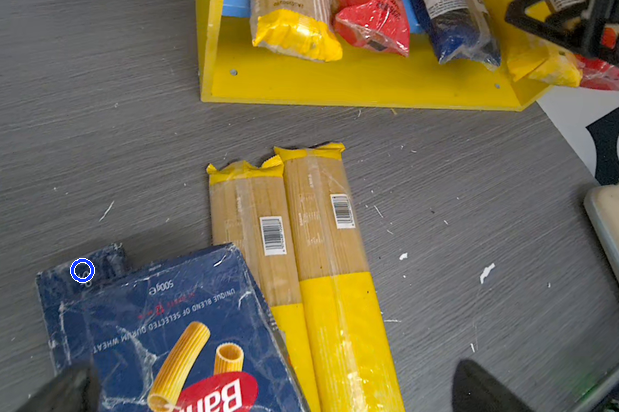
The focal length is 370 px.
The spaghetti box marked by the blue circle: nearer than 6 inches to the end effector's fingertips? No
